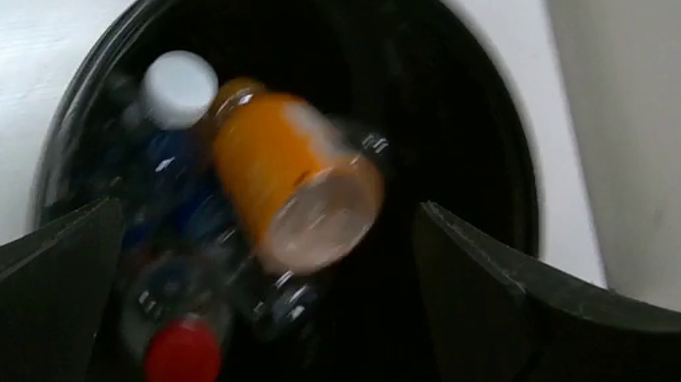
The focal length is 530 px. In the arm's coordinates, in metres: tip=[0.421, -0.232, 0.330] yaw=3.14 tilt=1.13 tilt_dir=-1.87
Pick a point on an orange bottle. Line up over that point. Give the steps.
Orange bottle: pixel (294, 182)
Going straight down, the gripper lands at: (70, 227)
Error right in the image ≈ 0.055 m
Error up in the image ≈ 0.018 m
Image right, in the arm's axes = (cos(yaw), sin(yaw)) = (cos(3.14), sin(3.14)) = (-1.000, 0.002)
Image up, in the arm's axes = (-sin(yaw), cos(yaw)) = (-0.002, -1.000)
Move = error right × image right + error up × image up = 0.055 × (-1.000, 0.002) + 0.018 × (-0.002, -1.000) = (-0.055, -0.018) m
New position = tip + move = (0.421, -0.232) + (-0.055, -0.018) = (0.366, -0.250) m
Length of the move = √((-0.055)² + (-0.018)²) = 0.058 m
Already lined up (within 0.02 m)? 0.058 ≥ 0.02, so no
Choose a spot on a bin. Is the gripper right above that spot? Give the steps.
Bin: pixel (435, 82)
Going straight down, the gripper lands at: (70, 227)
Error right in the image ≈ 0.133 m
Error up in the image ≈ 0.074 m
Image right, in the arm's axes = (cos(yaw), sin(yaw)) = (cos(3.14), sin(3.14)) = (-1.000, 0.002)
Image up, in the arm's axes = (-sin(yaw), cos(yaw)) = (-0.002, -1.000)
Move = error right × image right + error up × image up = 0.133 × (-1.000, 0.002) + 0.074 × (-0.002, -1.000) = (-0.133, -0.074) m
New position = tip + move = (0.421, -0.232) + (-0.133, -0.074) = (0.288, -0.306) m
Length of the move = √((-0.133)² + (-0.074)²) = 0.152 m
Lined up (within 0.02 m)? 0.152 ≥ 0.02, so no
